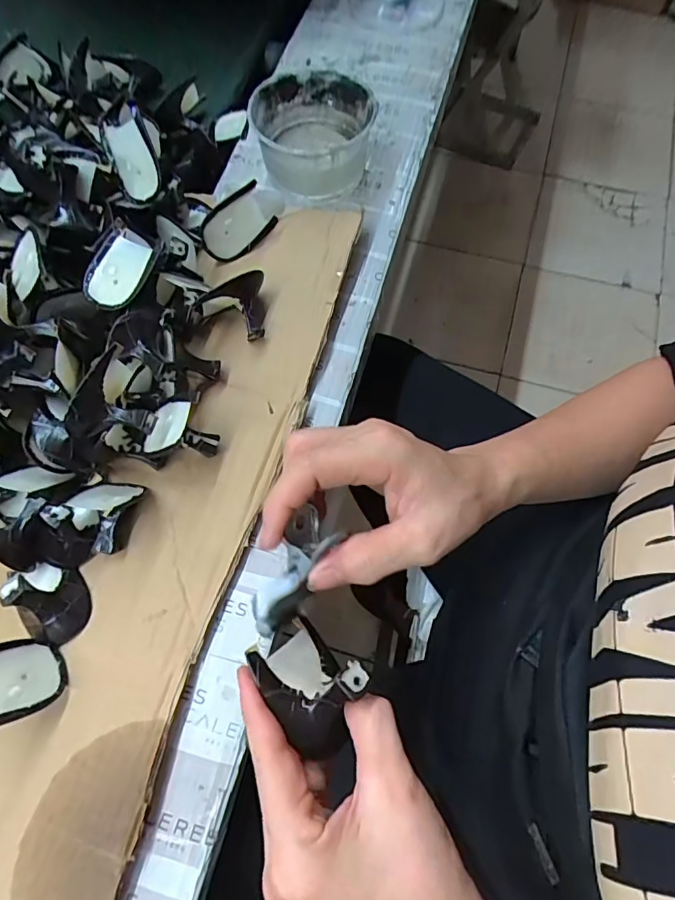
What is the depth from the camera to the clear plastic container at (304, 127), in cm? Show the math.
Edge pixels: (247, 116), (376, 116)
Physical size across the view: about 12.4 cm
Apparent size = 376 - 247 = 129 px
Focal length: about 500 px
Distance = focal length * physical size / apparent size = 500 * 12.4 / 129 = 48.1 cm
